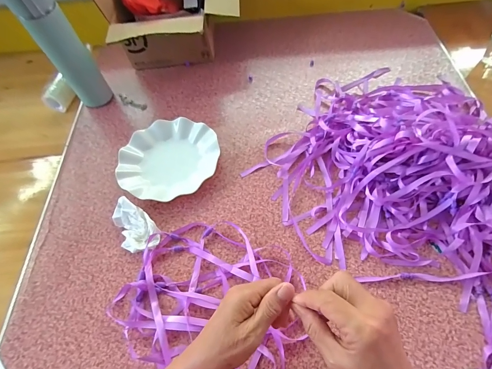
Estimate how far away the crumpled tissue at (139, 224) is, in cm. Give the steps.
Edges: (122, 196), (141, 251)
True span ≈ 9.8 cm
Apparent span = √((141 − 122)² + (251 − 196)²) = 58 px
Focal length ≈ 280 px
Distance from the camera = focal length × true span / apparent span = 280 × 9.8 / 58 = 47.3 cm
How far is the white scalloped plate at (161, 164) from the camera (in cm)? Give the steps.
Edges: (118, 156), (219, 156)
True span ≈ 19.3 cm
Apparent span = 219 − 118 = 101 px
Distance from the camera = focal length × true span / apparent span = 280 × 19.3 / 101 = 53.5 cm
